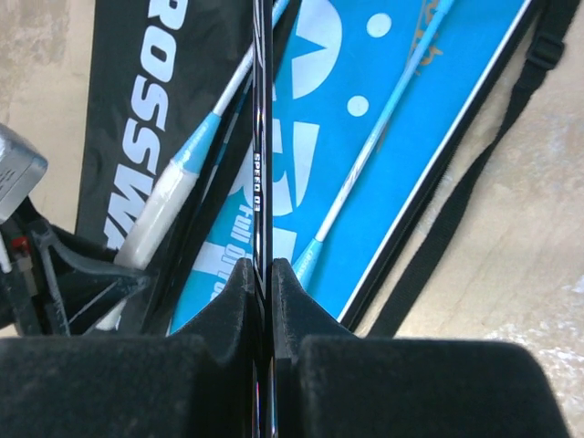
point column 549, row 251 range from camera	28.8 cm.
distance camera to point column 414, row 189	29.9 cm.
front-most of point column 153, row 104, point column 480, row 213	Point column 480, row 213.
